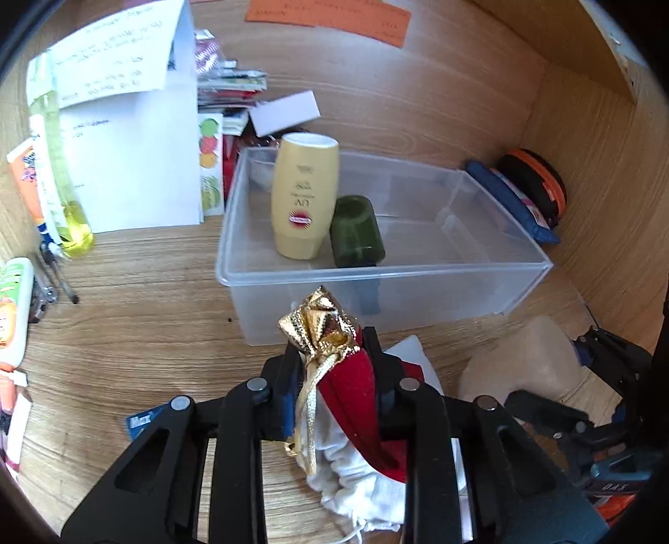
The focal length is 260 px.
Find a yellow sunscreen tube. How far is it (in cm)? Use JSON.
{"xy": [303, 205], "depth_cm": 17.9}
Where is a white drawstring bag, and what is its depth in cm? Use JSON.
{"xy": [360, 469], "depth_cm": 9.5}
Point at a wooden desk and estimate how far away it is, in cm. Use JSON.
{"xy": [138, 335], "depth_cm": 14.2}
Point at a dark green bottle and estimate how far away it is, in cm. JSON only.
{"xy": [356, 234], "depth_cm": 20.5}
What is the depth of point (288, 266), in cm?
21.6
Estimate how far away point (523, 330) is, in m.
0.117
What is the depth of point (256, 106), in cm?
22.2
